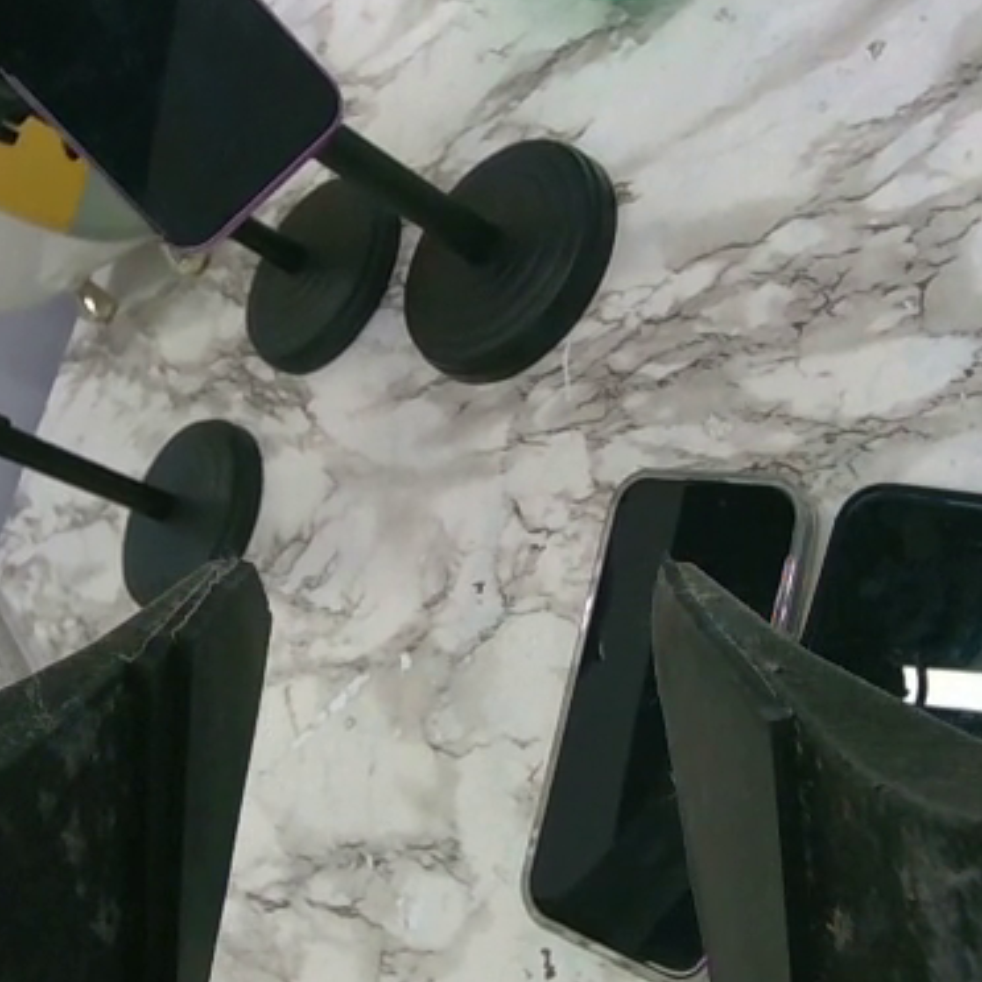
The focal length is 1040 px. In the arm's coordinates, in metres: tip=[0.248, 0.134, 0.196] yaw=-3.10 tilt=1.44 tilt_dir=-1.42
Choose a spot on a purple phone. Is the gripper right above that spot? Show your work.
Purple phone: pixel (101, 6)
Spot straight below the gripper: (944, 787)
Error right in the image ≈ -0.117 m
Error up in the image ≈ 0.209 m
Image right, in the arm's axes = (cos(yaw), sin(yaw)) = (cos(-3.10), sin(-3.10)) = (-0.999, -0.042)
Image up, in the arm's axes = (-sin(yaw), cos(yaw)) = (0.042, -0.999)
Move = error right × image right + error up × image up = -0.117 × (-0.999, -0.042) + 0.209 × (0.042, -0.999) = (0.126, -0.204) m
New position = tip + move = (0.248, 0.134) + (0.126, -0.204) = (0.374, -0.070) m
Distance to move = √(0.126² + (-0.204)²) = 0.240 m
Lined up (within 0.02 m)? 0.240 ≥ 0.02, so no
